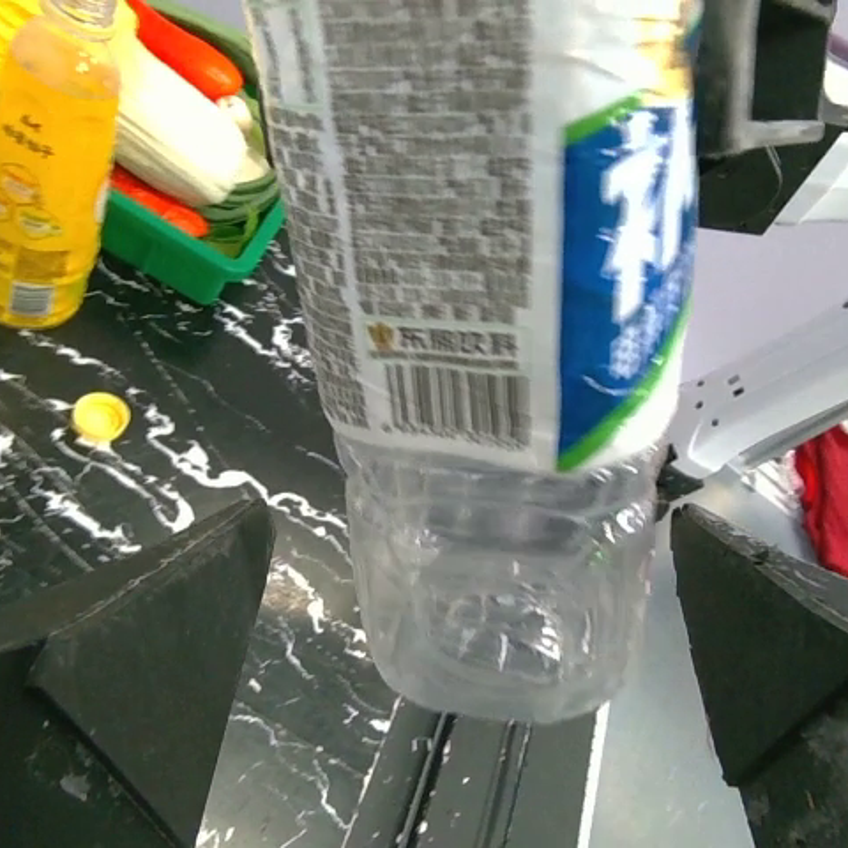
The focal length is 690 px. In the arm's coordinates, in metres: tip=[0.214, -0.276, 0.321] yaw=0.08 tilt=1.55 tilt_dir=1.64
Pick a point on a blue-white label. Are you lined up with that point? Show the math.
Blue-white label: at (631, 177)
Spot straight below the gripper: (134, 782)
Error right in the image ≈ -0.029 m (as if seen from straight overhead; perspective puts the point's pixel right of the landing spot)
Error up in the image ≈ -0.003 m
Image right, in the arm's axes = (cos(yaw), sin(yaw)) = (cos(0.08), sin(0.08)) = (0.997, 0.080)
Image up, in the arm's axes = (-sin(yaw), cos(yaw)) = (-0.080, 0.997)
Move = error right · image right + error up · image up = -0.029 · (0.997, 0.080) + (-0.003) · (-0.080, 0.997) = (-0.029, -0.005) m
New position = tip + move = (0.214, -0.276) + (-0.029, -0.005) = (0.185, -0.281) m
Length of the move = √((-0.029)² + (-0.005)²) = 0.029 m
Lined up (within 0.02 m)? 0.029 ≥ 0.02, so no
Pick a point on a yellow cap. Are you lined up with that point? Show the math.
Yellow cap: at (101, 416)
Spot straight below the gripper: (134, 782)
Error right in the image ≈ -0.083 m
Error up in the image ≈ 0.200 m
Image right, in the arm's axes = (cos(yaw), sin(yaw)) = (cos(0.08), sin(0.08)) = (0.997, 0.080)
Image up, in the arm's axes = (-sin(yaw), cos(yaw)) = (-0.080, 0.997)
Move = error right · image right + error up · image up = -0.083 · (0.997, 0.080) + 0.200 · (-0.080, 0.997) = (-0.099, 0.193) m
New position = tip + move = (0.214, -0.276) + (-0.099, 0.193) = (0.115, -0.083) m
Length of the move = √((-0.099)² + 0.193²) = 0.217 m
Lined up (within 0.02 m)? 0.217 ≥ 0.02, so no
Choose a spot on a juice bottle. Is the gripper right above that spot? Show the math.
Juice bottle: at (37, 181)
Spot straight below the gripper: (134, 782)
Error right in the image ≈ -0.151 m
Error up in the image ≈ 0.240 m
Image right, in the arm's axes = (cos(yaw), sin(yaw)) = (cos(0.08), sin(0.08)) = (0.997, 0.080)
Image up, in the arm's axes = (-sin(yaw), cos(yaw)) = (-0.080, 0.997)
Move = error right · image right + error up · image up = -0.151 · (0.997, 0.080) + 0.240 · (-0.080, 0.997) = (-0.170, 0.227) m
New position = tip + move = (0.214, -0.276) + (-0.170, 0.227) = (0.044, -0.049) m
Length of the move = √((-0.170)² + 0.227²) = 0.284 m
Lined up (within 0.02 m)? 0.284 ≥ 0.02, so no
